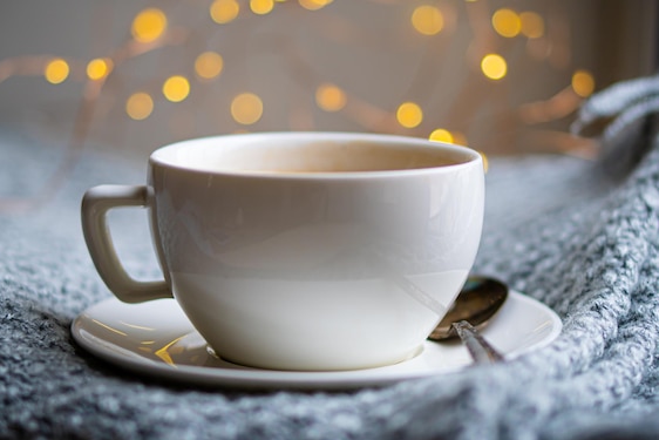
the white ceramic cup at x=304, y=242 vs the metal spoon at x=474, y=317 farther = metal spoon
depth reading for the white saucer at x=198, y=365 (mm) = 387
the saucer rim at x=292, y=376 observed depth (mm) = 356
real distance the saucer rim at x=292, y=376 to the white saucer at x=198, y=365 (mm) = 42
Euclidean distance the metal spoon at x=474, y=317 to the white ceramic cup at x=304, y=242 (mm) = 99
